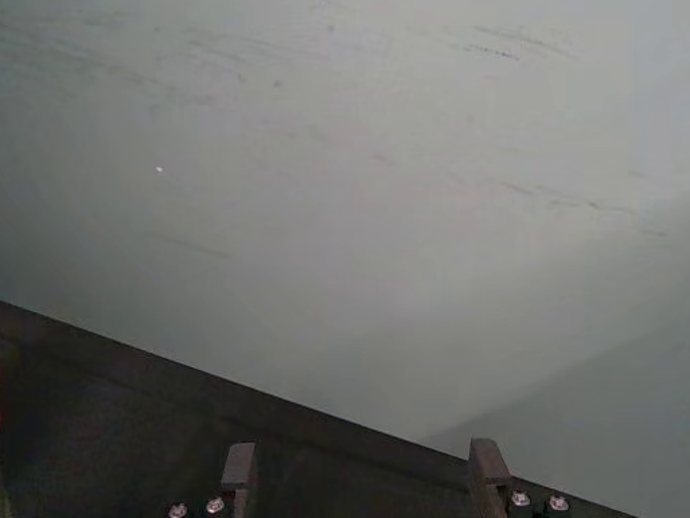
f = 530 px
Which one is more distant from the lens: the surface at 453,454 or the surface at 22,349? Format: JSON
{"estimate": "surface at 453,454"}
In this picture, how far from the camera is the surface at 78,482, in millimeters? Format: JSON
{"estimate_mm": 276}
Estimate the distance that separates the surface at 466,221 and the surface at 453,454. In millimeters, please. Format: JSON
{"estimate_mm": 333}
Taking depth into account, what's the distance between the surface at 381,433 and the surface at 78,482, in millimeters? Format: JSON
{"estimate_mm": 193}
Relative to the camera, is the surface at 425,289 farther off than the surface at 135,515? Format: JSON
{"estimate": true}
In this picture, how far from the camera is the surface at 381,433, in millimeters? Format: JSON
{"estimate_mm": 371}
